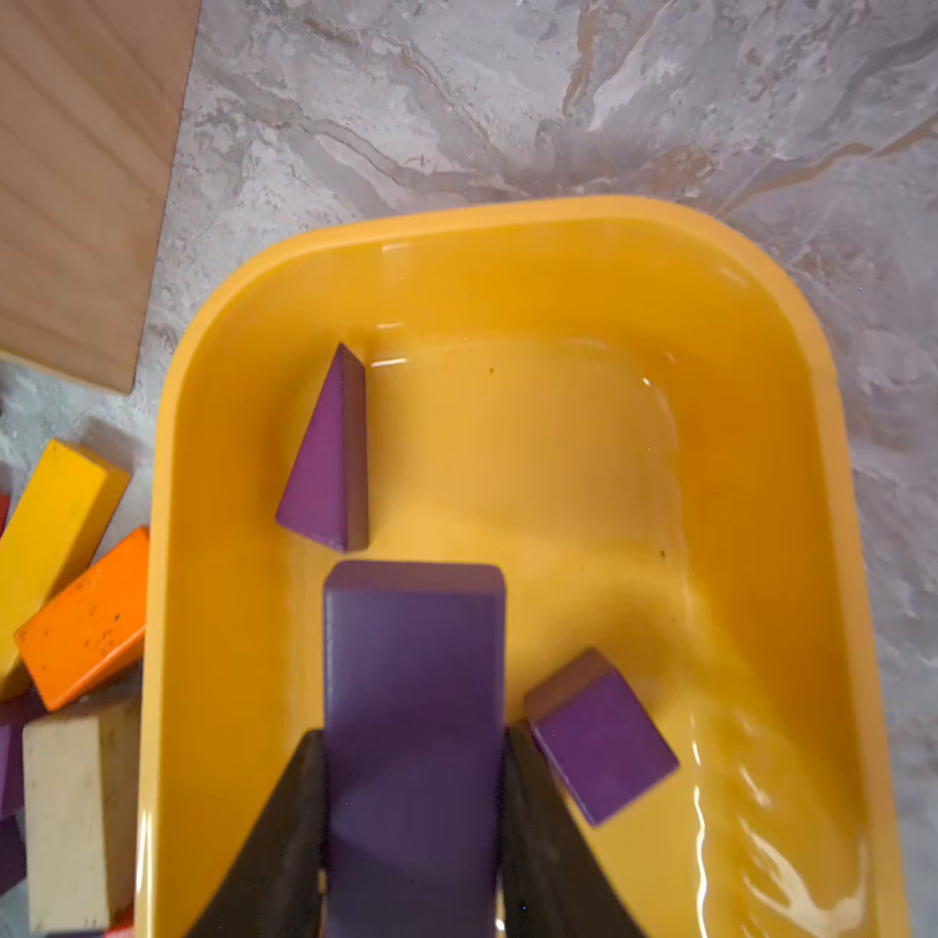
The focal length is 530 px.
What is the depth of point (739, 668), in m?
0.15
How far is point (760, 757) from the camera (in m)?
0.14
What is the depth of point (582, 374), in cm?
18.4
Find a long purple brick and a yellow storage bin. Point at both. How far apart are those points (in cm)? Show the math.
Long purple brick: at (413, 724), depth: about 8.2 cm
Yellow storage bin: at (606, 412), depth: about 18.2 cm
Difference in the image plane: about 8.7 cm
Depth difference = 18.2 - 8.2 = 10.0 cm
Total distance = sqrt(difference in the image plane^2 + depth difference^2) = sqrt(8.7^2 + 10.0^2) = 13.3 cm
